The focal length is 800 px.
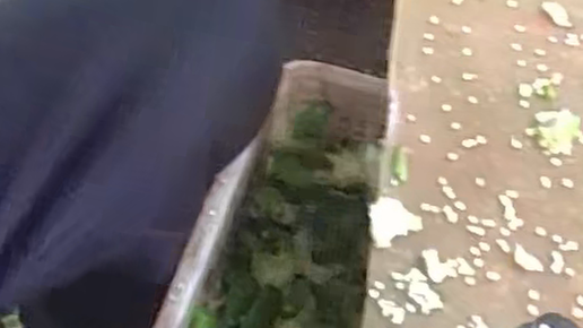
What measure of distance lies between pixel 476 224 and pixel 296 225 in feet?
0.691

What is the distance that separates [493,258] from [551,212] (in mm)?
50

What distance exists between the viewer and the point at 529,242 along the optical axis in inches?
18.84

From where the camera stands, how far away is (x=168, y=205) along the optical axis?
1.731 ft

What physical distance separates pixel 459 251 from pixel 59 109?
0.803 ft

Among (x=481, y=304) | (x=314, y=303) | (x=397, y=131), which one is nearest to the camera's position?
(x=481, y=304)

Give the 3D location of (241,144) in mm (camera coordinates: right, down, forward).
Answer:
(-35, -14, 566)

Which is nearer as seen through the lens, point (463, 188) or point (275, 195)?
point (463, 188)

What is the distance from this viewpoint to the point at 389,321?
45.4 centimetres

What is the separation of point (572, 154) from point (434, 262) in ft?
0.387

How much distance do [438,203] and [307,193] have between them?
17.3 cm

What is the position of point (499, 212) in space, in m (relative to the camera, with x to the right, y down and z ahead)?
(0.126, 0.028, 0.487)

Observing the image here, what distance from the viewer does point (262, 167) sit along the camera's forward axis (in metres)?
0.656

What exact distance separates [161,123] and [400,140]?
15.0cm

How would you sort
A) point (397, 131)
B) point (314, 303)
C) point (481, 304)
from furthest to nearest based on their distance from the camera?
point (314, 303) → point (397, 131) → point (481, 304)

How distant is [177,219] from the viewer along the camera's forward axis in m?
0.540

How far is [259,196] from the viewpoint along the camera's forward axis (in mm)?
662

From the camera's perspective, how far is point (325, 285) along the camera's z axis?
0.627m

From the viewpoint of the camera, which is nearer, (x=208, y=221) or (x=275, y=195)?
(x=208, y=221)

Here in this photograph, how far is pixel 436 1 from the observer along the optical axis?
1.834 feet

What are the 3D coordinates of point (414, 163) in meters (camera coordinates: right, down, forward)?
(0.076, -0.001, 0.500)

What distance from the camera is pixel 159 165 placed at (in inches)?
20.07

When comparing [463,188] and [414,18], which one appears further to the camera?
[414,18]
